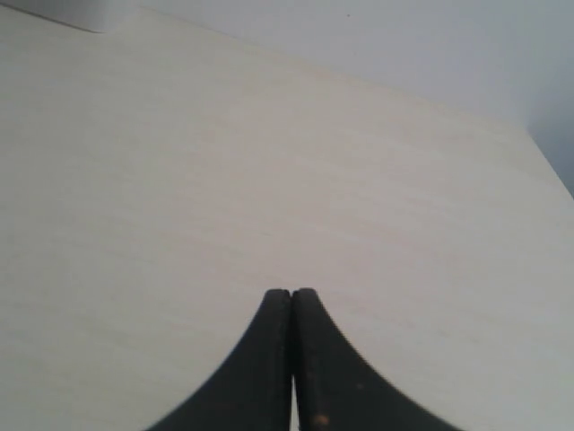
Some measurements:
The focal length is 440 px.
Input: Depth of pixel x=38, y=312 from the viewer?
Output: approx. 26.0 centimeters
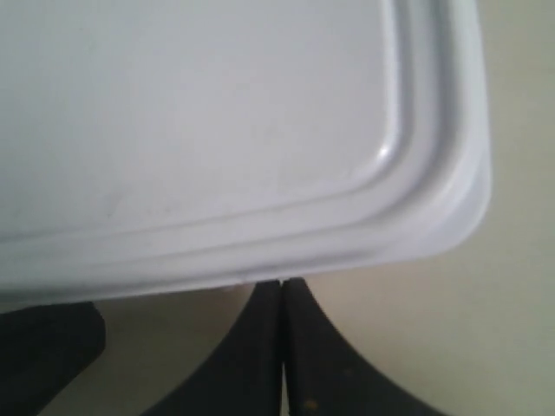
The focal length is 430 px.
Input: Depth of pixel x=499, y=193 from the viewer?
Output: approx. 13.5 centimeters
